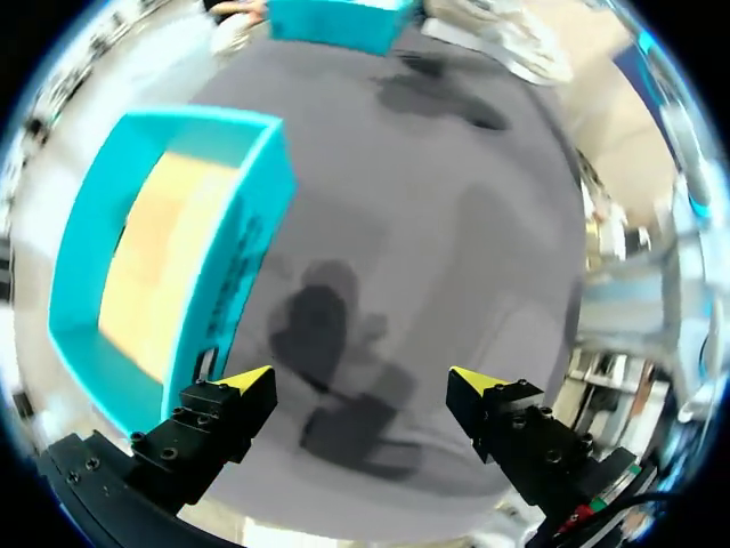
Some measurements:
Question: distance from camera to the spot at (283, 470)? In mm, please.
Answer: About 272 mm.

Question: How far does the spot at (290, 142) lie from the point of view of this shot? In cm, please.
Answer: Maybe 32.1 cm.

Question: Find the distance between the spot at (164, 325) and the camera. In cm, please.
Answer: About 26.2 cm from the camera.

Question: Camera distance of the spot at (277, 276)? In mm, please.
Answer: Maybe 301 mm.

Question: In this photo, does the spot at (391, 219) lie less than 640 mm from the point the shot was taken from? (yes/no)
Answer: Yes

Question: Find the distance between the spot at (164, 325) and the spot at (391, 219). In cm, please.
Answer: approx 37.3 cm

